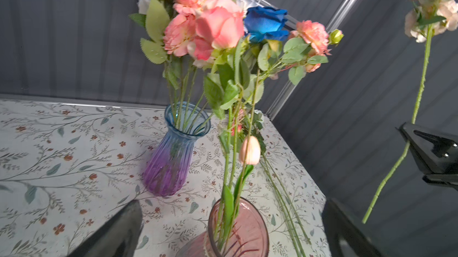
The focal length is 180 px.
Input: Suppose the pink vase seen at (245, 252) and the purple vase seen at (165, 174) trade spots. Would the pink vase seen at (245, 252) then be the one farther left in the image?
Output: yes
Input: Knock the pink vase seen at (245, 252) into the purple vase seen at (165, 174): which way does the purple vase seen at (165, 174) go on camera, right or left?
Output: left
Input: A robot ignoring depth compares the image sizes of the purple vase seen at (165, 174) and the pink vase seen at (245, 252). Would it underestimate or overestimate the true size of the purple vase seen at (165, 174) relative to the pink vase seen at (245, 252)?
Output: underestimate
